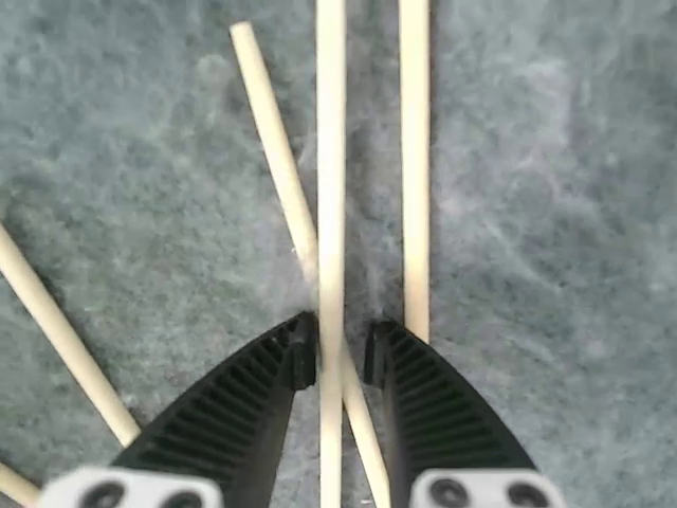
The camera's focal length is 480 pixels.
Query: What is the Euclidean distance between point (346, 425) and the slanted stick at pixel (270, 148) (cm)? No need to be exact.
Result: Somewhere around 8 centimetres.
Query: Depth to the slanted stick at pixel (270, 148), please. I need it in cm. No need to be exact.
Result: The camera is 11 centimetres from the slanted stick at pixel (270, 148).
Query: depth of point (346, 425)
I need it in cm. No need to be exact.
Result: 13 centimetres, roughly.
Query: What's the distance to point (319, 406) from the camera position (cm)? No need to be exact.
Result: Maybe 13 centimetres.
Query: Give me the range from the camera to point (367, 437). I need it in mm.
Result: That's 130 millimetres.
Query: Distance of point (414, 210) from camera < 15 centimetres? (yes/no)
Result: Yes
